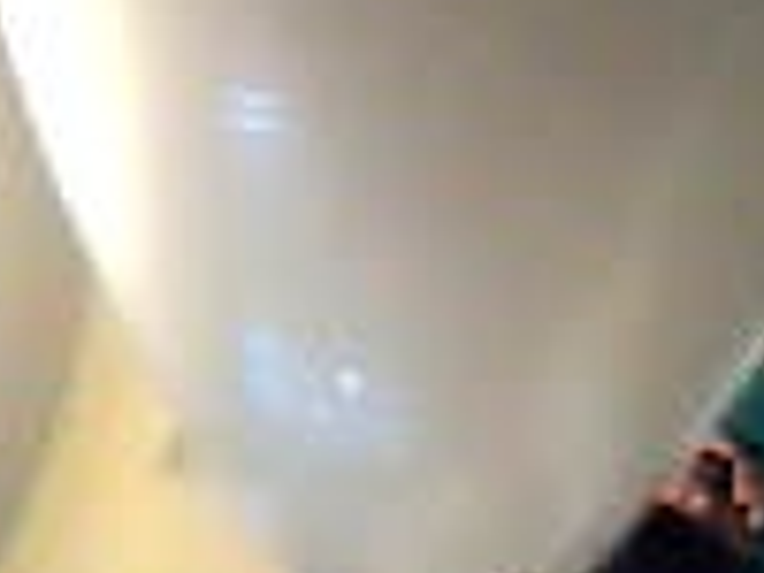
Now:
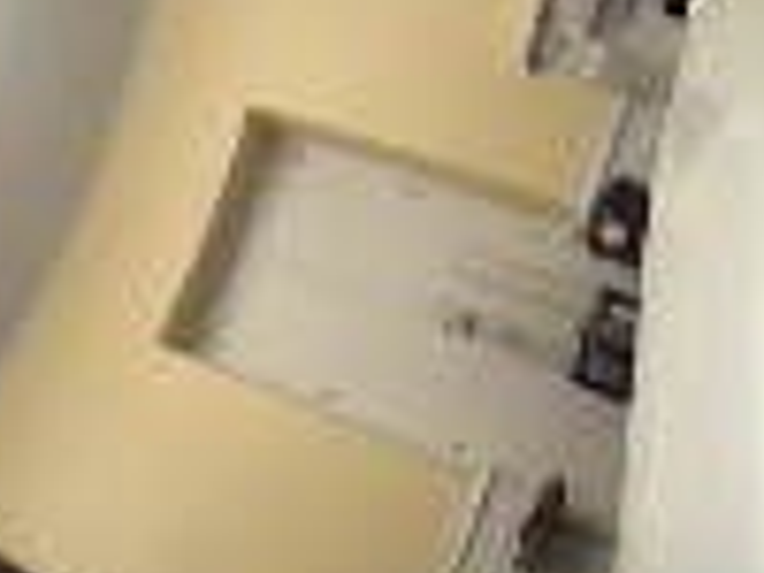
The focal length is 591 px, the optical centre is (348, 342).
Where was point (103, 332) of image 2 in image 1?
[110, 477]
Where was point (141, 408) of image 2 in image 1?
[150, 538]
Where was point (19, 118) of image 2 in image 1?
[4, 283]
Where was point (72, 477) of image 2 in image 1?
out of view
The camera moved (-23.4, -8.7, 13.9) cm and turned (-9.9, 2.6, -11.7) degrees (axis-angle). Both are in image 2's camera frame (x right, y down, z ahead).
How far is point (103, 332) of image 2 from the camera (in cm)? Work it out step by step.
Match in image 1: (110, 477)
Lens distortion: too large to triangulate
Depth by eye: about 338.1 cm
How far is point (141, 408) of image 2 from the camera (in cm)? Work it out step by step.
Match in image 1: (150, 538)
Lens distortion: too large to triangulate
Depth by eye: about 315.3 cm
